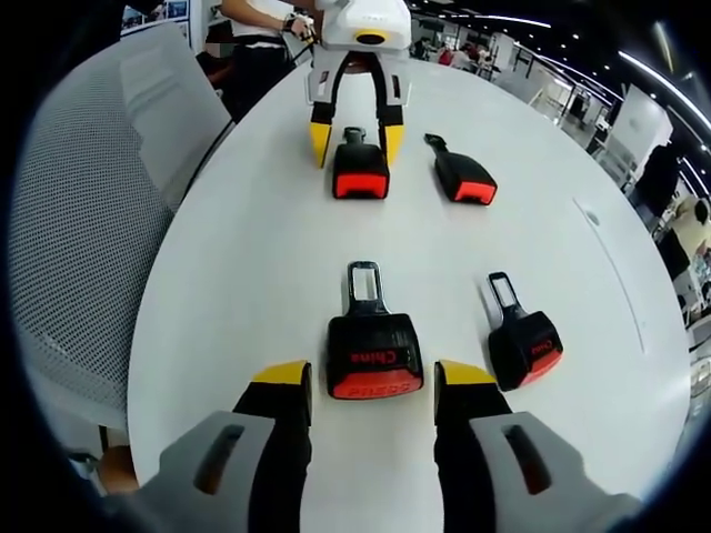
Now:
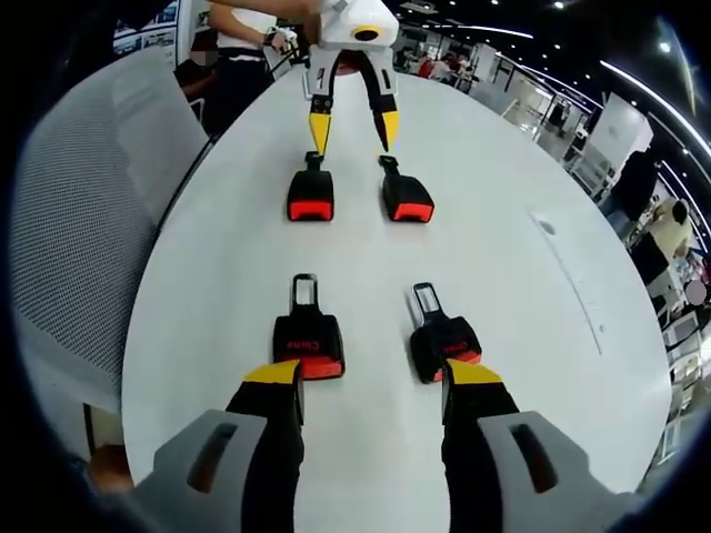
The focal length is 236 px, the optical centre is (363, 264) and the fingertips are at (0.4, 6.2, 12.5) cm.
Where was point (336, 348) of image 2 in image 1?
[415, 357]
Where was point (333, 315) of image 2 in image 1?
[406, 315]
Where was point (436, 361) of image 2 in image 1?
[521, 363]
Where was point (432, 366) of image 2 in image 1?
[518, 370]
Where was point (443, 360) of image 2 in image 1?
[526, 362]
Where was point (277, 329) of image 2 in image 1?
[332, 333]
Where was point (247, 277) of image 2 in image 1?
[285, 265]
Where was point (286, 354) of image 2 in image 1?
[349, 368]
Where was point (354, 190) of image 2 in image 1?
[404, 167]
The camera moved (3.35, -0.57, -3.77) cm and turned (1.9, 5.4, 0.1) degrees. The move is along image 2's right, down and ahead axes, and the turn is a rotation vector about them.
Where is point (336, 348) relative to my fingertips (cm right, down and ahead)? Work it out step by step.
In image 1: (415, 357)
Lens distortion: too large to triangulate
Estimated depth ≈ 15.1 cm
Right of the camera ≈ -1.8 cm
Down from the camera ≈ 5.6 cm
Offset = (right, down, depth) − fingertips = (-1.8, 5.6, 15.1) − (0.4, 6.2, 12.5) = (-2.2, -0.6, 2.6) cm
Between the fingers? no
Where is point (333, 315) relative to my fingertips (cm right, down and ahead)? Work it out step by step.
In image 1: (406, 315)
Lens distortion: small
With the camera's turn undone = (406, 315) rotated by (-1.9, -5.4, -0.1) degrees = (384, 323)
Disparity in x = 384 − 333 = 51 px
Pixels from centre = 384 − 363 = 21 px
Depth = (focal length × move right − pixels from centre × move ahead) / disparity = (236 × 3.35 − 21 × (-3.77)) / 51 = (790.6 − (-79.17)) / 51 = 869.77 / 51 = 17.1 cm
Right of the camera = (x − centre x) × depth / focal length = (333 − 363) × 17.1 / 236 = -2.2 cm
Down from the camera = (y − centre y) × depth / focal length = (315 − 264) × 17.1 / 236 = 3.7 cm
Offset = (right, down, depth) − fingertips = (-2.2, 3.7, 17.1) − (0.4, 6.2, 12.5) = (-2.6, -2.5, 4.6) cm
Between the fingers? no
